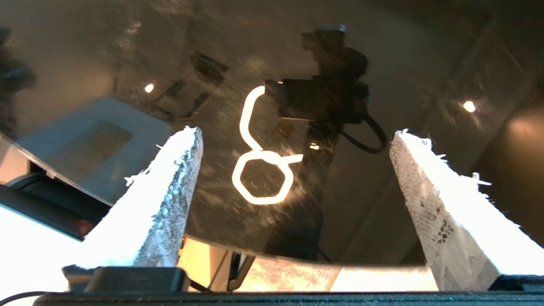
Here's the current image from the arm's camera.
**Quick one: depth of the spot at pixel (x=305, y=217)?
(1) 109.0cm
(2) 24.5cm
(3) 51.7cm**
2

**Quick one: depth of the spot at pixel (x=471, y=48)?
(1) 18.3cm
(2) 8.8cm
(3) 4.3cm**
1

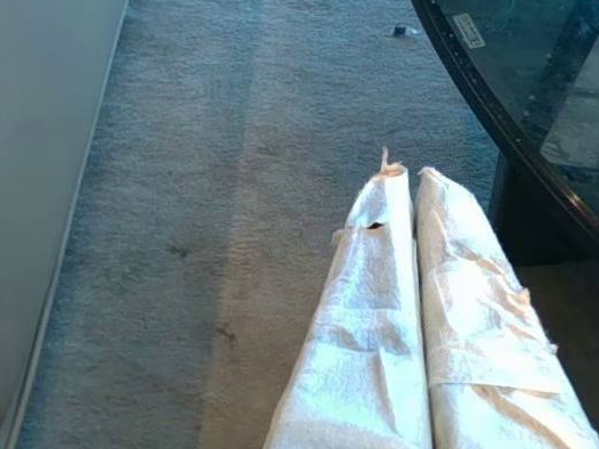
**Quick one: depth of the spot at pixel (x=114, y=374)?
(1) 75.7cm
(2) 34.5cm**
1

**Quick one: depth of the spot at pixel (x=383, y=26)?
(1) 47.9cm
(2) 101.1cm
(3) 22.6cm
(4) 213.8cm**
2

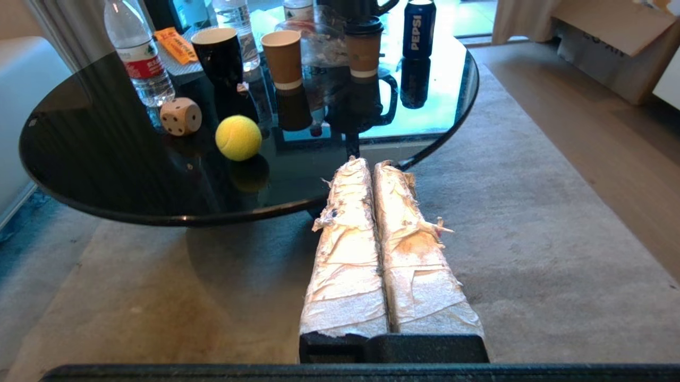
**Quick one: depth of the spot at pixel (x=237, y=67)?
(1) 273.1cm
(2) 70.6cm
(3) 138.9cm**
2

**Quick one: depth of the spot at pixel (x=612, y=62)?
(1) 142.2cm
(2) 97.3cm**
1

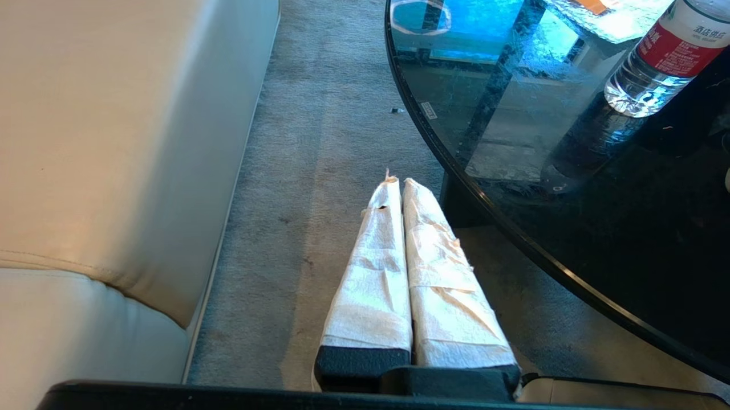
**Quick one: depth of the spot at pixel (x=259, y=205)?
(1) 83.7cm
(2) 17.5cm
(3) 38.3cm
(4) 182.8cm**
1

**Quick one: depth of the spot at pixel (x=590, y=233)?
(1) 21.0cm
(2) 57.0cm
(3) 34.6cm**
3

